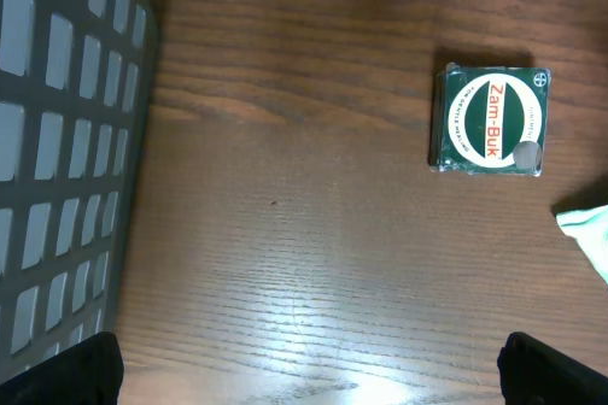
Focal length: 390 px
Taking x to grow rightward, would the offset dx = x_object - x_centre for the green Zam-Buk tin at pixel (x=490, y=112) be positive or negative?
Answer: Positive.
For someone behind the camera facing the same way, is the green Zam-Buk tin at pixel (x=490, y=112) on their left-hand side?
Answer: No.
